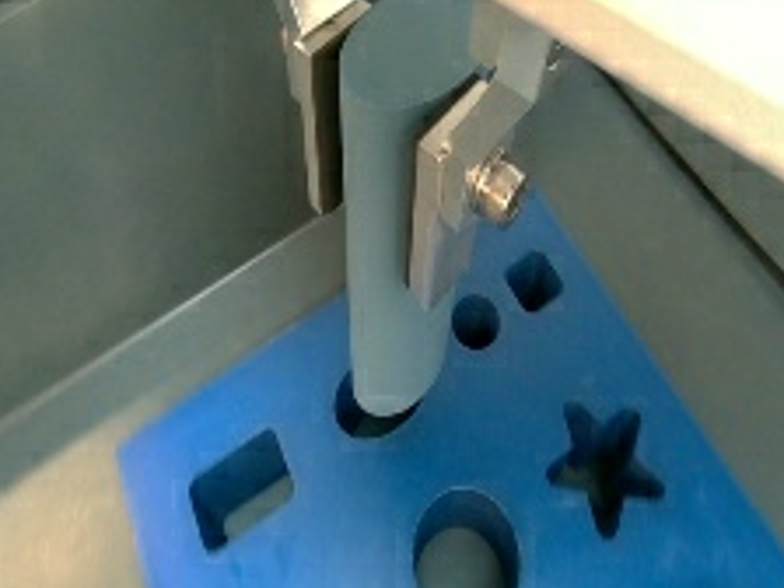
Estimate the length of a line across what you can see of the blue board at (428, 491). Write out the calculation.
True span ≈ 26.1 cm
Edges: (127, 491), (740, 491)
Span in the image = 740 − 127 = 613 px
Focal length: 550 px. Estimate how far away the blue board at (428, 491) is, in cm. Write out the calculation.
Distance = focal length × true span ÷ span in the image = 550 × 26.1 ÷ 613 = 23.4 cm
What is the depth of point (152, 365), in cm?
32.9
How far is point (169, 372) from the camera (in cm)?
32.6
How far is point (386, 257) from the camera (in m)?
0.139
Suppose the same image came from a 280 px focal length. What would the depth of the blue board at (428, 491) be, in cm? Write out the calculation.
Distance = focal length × true span ÷ span in the image = 280 × 26.1 ÷ 613 = 11.9 cm
